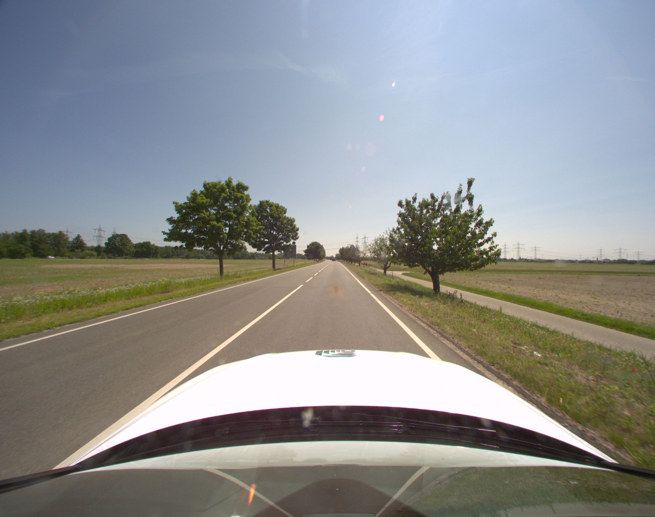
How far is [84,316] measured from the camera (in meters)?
6.51

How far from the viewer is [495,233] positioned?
11379 millimetres

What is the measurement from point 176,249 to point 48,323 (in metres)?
15.7

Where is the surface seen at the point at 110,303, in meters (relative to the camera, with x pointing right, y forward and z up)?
(-8.06, 8.93, -1.66)

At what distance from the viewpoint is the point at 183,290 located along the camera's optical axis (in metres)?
12.2

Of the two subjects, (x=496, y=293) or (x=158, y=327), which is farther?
(x=496, y=293)

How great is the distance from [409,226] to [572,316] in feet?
28.2

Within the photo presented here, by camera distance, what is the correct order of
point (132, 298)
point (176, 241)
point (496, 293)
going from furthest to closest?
1. point (176, 241)
2. point (496, 293)
3. point (132, 298)

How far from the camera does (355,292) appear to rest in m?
10.7

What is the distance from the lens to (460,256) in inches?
468

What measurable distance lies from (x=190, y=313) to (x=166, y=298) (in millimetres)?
3616

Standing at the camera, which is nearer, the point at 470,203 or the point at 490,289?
the point at 470,203

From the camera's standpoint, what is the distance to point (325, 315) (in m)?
6.57

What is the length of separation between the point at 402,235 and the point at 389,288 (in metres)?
2.74

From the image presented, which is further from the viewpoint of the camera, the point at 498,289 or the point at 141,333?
the point at 498,289

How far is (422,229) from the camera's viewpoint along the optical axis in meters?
14.0

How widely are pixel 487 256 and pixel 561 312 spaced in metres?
4.69

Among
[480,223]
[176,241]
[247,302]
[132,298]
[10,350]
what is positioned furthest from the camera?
[176,241]

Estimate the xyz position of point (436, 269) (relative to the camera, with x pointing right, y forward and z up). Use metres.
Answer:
(5.58, 13.09, -0.67)

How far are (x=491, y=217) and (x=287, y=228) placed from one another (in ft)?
92.6

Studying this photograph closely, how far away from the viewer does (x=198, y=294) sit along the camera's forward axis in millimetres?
10731

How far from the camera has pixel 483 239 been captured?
11738 mm

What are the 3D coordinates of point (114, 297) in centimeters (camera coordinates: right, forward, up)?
(-838, 942, -153)
